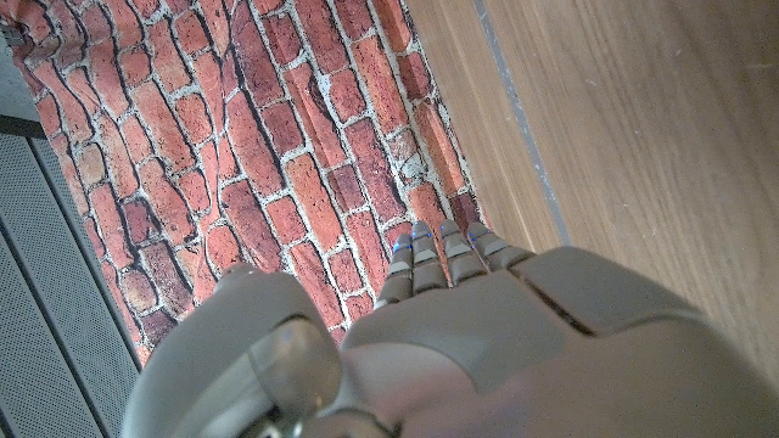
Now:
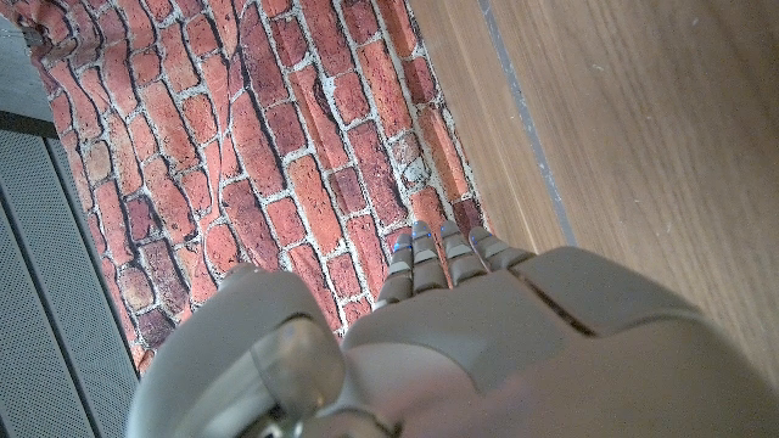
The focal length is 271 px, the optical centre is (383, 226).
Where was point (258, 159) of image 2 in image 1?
[256, 160]
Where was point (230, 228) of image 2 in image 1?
[231, 228]
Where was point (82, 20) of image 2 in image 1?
[64, 17]
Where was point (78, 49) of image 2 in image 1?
[62, 48]
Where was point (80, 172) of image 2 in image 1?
[74, 175]
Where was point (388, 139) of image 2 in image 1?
[385, 136]
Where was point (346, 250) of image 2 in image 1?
[346, 246]
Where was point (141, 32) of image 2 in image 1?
[128, 29]
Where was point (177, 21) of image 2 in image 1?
[164, 17]
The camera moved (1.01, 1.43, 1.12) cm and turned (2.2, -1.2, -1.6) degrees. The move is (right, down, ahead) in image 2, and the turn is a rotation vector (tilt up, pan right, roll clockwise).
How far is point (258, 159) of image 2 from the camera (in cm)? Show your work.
Same point in image 1: (256, 160)
Lens distortion: small
With the camera's turn undone = (256, 160) rotated by (-2.2, 1.2, 1.6) degrees = (266, 168)
Disparity in y = 168 - 159 = 9 px, too small to triangulate
Depth ≈ 53.8 cm
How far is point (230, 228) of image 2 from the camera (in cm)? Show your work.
Same point in image 1: (231, 228)
Lens distortion: small
With the camera's turn undone = (231, 228) rotated by (-2.2, 1.2, 1.6) degrees = (238, 234)
Disparity in x = 238 - 230 = 8 px, too small to triangulate
Depth ≈ 54.5 cm
